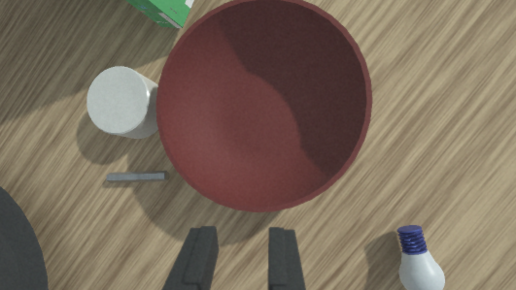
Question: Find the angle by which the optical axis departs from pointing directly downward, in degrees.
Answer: 12°

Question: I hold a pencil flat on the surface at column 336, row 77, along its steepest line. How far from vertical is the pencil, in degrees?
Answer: 42°

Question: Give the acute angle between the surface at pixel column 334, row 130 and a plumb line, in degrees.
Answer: 48°

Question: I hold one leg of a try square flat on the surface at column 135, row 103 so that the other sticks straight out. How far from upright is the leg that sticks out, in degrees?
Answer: 0°

